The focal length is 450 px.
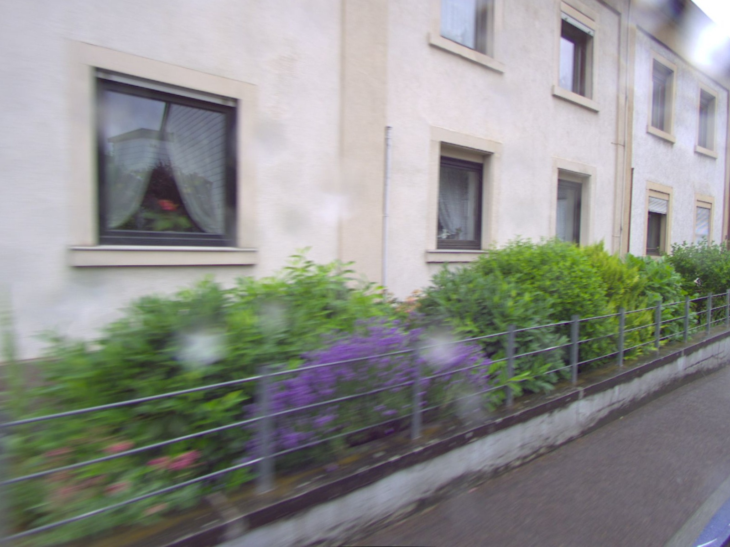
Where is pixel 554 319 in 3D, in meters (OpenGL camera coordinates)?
(1.60, -0.37, -3.77)

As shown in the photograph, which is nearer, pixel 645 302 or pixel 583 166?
pixel 645 302

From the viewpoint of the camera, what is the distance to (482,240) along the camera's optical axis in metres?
6.59

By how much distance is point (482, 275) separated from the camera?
4.55 m

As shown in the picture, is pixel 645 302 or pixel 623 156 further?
pixel 623 156

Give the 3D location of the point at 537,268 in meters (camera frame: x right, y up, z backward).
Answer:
(1.69, 0.05, -4.38)

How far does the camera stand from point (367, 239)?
519 cm

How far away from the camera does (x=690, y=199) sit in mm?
10487

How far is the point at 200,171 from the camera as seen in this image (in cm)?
442

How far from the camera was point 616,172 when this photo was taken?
844cm

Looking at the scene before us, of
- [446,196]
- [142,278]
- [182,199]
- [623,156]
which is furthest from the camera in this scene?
[623,156]

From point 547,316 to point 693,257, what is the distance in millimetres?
6001

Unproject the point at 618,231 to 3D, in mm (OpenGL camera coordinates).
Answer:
(4917, 788, -8550)

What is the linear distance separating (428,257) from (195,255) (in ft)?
9.45

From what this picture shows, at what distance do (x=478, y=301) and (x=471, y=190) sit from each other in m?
3.44

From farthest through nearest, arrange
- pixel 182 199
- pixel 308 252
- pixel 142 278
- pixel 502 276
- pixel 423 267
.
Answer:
pixel 423 267, pixel 308 252, pixel 502 276, pixel 182 199, pixel 142 278

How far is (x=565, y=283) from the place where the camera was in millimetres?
4172

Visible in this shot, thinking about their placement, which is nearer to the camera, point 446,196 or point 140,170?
point 140,170

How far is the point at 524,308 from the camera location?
3.63 m

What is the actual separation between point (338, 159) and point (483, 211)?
2.56 meters

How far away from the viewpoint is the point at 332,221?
4.98 metres

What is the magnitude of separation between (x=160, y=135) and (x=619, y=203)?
8008mm

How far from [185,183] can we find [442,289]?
2590mm
